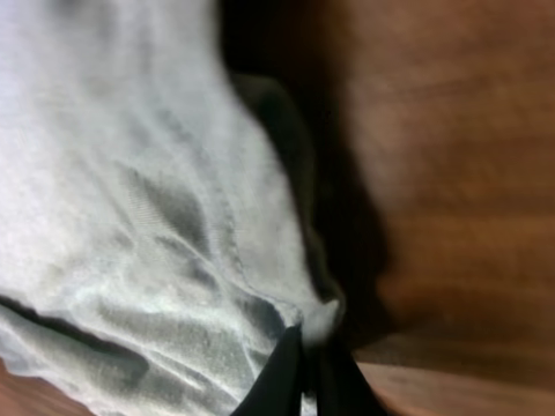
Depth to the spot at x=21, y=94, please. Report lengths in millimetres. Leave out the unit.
112

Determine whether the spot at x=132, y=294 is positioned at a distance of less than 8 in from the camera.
yes

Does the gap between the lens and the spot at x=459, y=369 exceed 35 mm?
yes

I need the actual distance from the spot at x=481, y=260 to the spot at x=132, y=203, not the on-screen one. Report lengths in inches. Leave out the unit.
4

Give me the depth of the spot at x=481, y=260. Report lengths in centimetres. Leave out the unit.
7

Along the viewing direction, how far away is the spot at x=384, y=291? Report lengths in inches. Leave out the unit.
3

